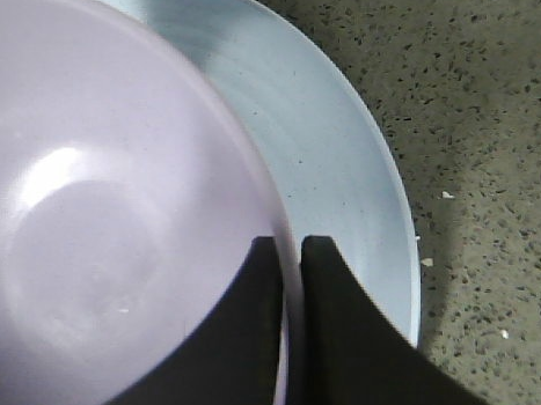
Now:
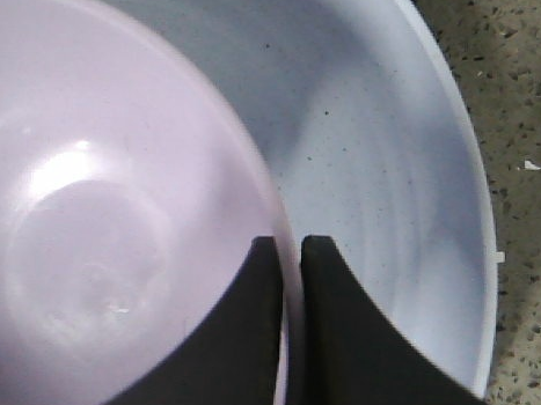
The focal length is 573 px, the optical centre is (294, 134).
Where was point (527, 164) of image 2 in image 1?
[444, 194]
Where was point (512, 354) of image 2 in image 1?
[441, 333]
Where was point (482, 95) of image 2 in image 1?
[411, 145]
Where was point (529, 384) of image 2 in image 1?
[454, 354]
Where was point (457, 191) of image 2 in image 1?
[393, 216]
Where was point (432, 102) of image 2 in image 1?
[373, 155]
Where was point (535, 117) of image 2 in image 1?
[448, 160]
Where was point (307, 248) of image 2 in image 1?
on the gripper
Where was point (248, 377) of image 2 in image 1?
on the gripper
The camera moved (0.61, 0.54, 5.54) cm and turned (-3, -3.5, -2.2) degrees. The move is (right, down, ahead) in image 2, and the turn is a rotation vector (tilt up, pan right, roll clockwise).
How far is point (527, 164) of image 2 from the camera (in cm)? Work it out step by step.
In image 1: (444, 194)
Lens distortion: small
Corrected for the turn = (444, 194) rotated by (3, 3.5, 2.2) degrees = (479, 171)
Disparity in x = 479 - 527 = -48 px
Pixels from centre = 479 - 294 = 185 px
Depth = (focal length × move right - pixels from centre × move ahead) / disparity = (573 × 0.61 - 185 × 5.54) / (-48) = (349.53 - 1024.9) / (-48) = -675.37 / (-48) = 14.1 cm
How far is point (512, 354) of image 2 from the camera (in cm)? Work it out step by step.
In image 1: (441, 333)
Lens distortion: small
Corrected for the turn = (441, 333) rotated by (3, 3.5, 2.2) degrees = (469, 309)
Disparity in y = 309 - 354 = -45 px
Pixels from centre = 309 - 134 = 175 px
Depth = (focal length × move down - pixels from centre × move ahead) / disparity = (573 × 0.54 - 175 × 5.54) / (-45) = (309.42 - 969.5) / (-45) = -660.08 / (-45) = 14.7 cm
